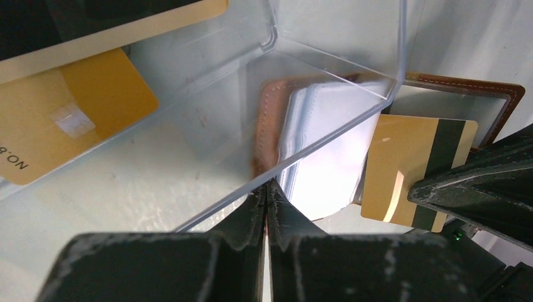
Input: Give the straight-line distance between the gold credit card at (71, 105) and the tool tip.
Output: Roughly 3.7 in
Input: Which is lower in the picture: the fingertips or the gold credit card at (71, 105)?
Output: The fingertips
